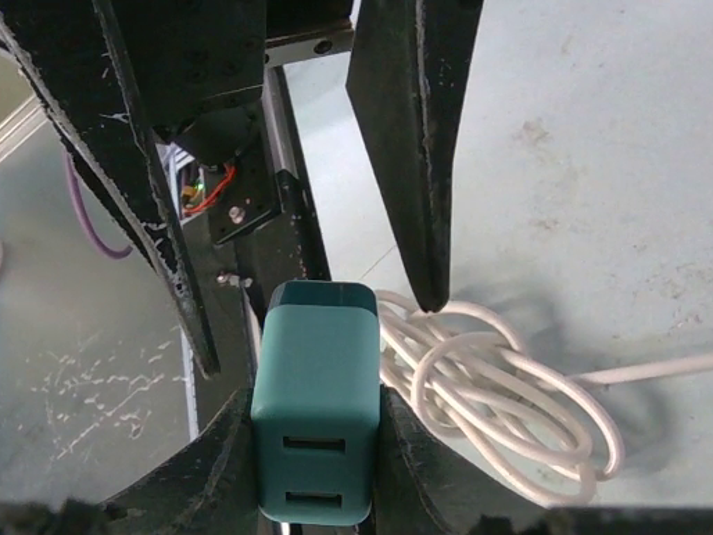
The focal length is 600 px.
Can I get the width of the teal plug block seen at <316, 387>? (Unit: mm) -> Close to 25 millimetres.
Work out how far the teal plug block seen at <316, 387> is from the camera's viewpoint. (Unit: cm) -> Close to 12.0 centimetres.
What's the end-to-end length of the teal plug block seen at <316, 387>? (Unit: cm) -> I'd say 5.5 centimetres.
